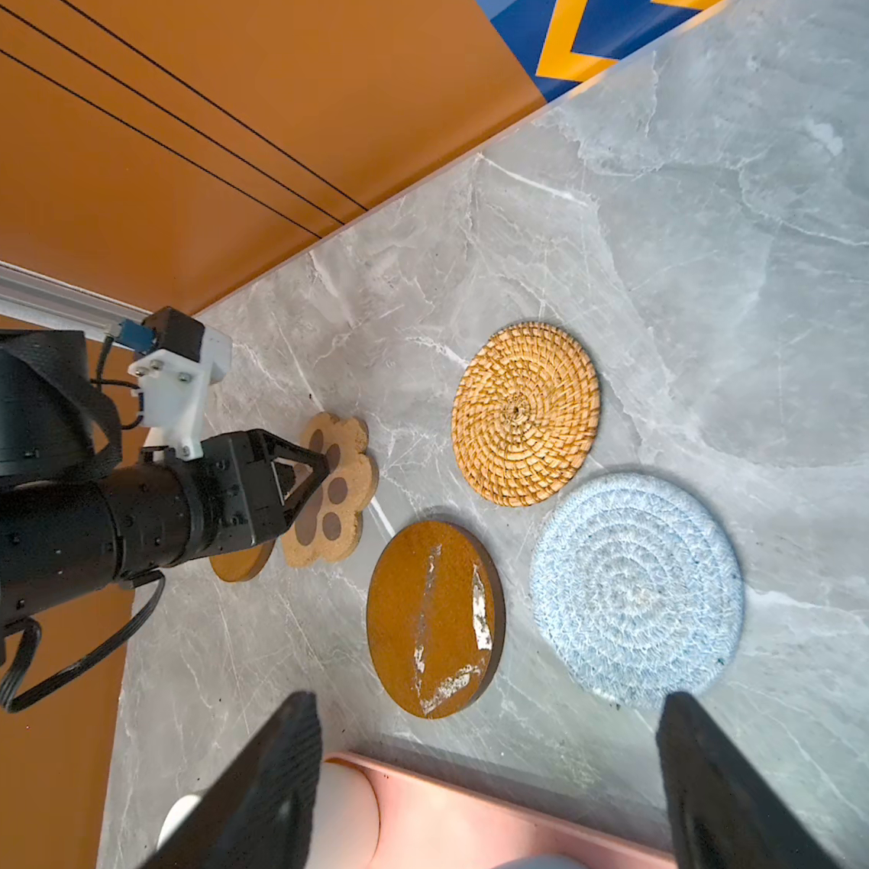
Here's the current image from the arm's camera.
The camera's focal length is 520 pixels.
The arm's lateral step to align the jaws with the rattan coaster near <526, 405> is 21 mm to the right.
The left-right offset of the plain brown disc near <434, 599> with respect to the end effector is 35 mm to the left.
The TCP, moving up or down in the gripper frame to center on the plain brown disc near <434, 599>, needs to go 146 mm down.
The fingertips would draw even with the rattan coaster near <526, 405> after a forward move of 222 mm.
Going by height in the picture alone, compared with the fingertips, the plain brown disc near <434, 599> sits higher.
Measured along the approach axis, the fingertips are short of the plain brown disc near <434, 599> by 178 mm.
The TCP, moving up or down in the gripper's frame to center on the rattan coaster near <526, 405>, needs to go 43 mm down.
